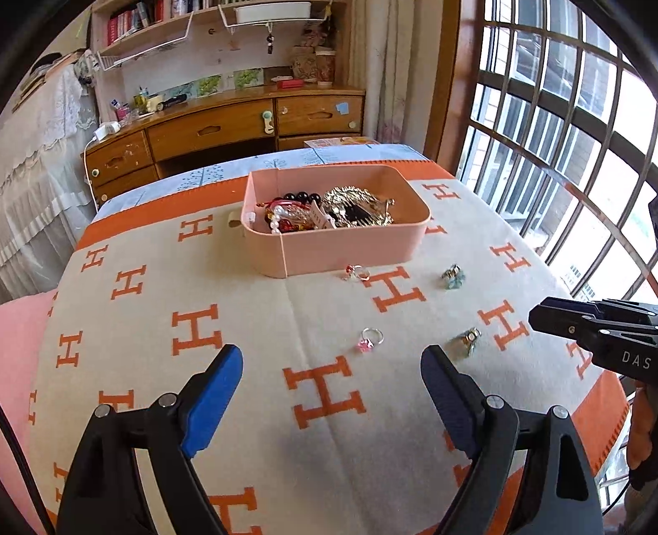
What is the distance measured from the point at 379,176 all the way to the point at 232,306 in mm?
231

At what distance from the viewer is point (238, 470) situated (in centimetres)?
11.5

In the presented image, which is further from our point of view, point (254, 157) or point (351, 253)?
point (254, 157)

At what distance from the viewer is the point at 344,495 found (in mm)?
107

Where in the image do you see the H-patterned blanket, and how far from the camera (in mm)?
(246, 298), 211 mm

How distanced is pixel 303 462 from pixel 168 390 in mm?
111

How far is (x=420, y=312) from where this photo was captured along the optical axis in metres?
0.202

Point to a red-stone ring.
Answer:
(358,272)

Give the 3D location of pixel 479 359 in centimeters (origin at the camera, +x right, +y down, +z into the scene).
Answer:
(12.0, 7.2, 17.0)

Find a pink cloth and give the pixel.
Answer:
(18, 352)

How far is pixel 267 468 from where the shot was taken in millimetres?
118

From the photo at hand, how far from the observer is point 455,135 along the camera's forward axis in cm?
71.3

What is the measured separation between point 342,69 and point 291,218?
1.102m

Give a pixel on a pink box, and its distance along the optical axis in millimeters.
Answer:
(351, 247), 217 millimeters

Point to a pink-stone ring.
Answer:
[370, 338]

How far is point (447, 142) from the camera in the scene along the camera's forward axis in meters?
0.729

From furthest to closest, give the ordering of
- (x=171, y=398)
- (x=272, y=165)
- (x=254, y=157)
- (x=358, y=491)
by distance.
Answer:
(x=254, y=157), (x=272, y=165), (x=358, y=491), (x=171, y=398)

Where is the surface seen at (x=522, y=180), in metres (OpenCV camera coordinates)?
(1.098, -0.513, 1.098)

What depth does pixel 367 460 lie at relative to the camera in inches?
4.86

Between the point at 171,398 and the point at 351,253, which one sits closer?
the point at 171,398

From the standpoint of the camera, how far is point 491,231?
0.954 ft

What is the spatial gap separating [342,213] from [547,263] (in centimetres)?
63.3
